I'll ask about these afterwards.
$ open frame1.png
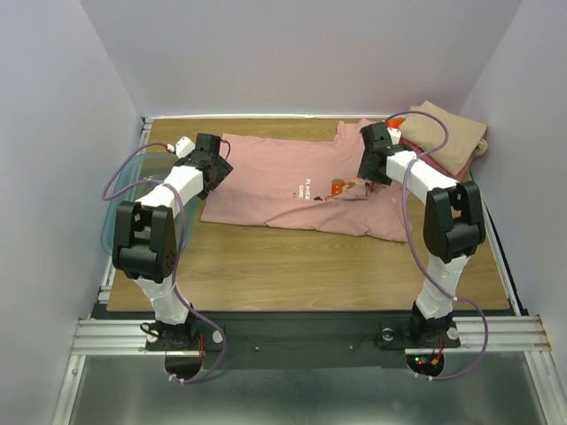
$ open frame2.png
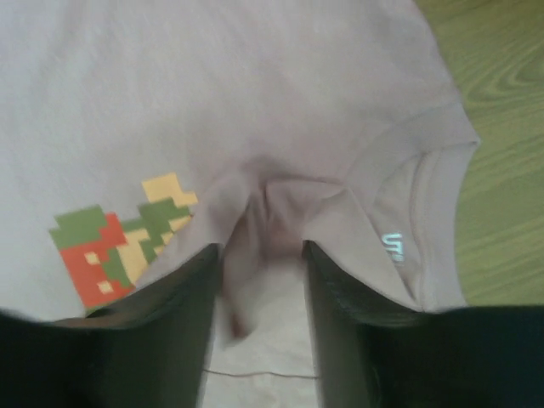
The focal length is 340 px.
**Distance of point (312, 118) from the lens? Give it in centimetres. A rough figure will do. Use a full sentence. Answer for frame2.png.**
The z-distance from the camera to point (312, 118) is 19 centimetres.

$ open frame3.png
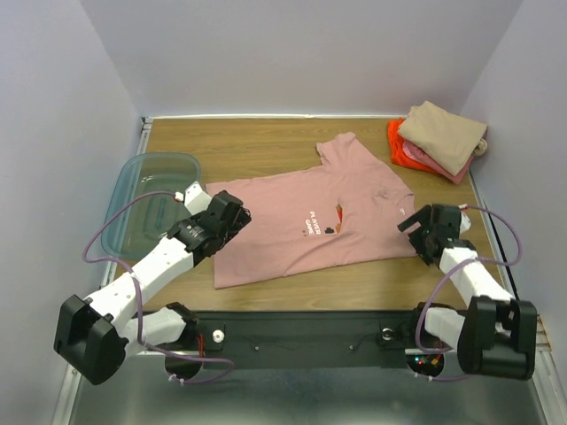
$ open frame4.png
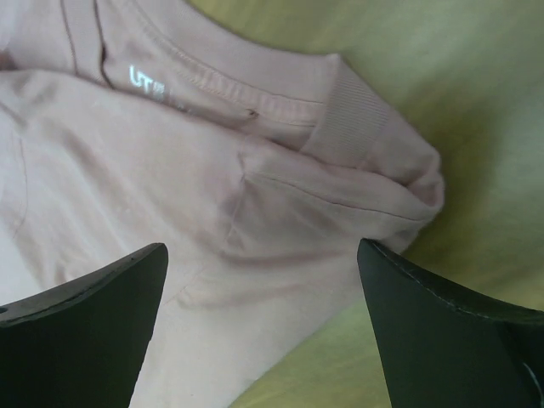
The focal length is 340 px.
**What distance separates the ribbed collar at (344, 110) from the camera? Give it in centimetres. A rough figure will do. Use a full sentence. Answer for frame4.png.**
From the lens, the ribbed collar at (344, 110) is about 14 centimetres away.

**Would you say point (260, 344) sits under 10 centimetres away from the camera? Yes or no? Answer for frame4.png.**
No

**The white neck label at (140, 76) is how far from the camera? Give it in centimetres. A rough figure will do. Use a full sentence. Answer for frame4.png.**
In camera coordinates, the white neck label at (140, 76) has a depth of 17 centimetres.

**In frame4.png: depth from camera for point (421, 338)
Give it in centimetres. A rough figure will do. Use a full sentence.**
Measured from the camera, point (421, 338) is 9 centimetres away.

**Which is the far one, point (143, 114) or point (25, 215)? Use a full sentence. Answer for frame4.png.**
Of point (143, 114) and point (25, 215), the more remote from the camera is point (25, 215).

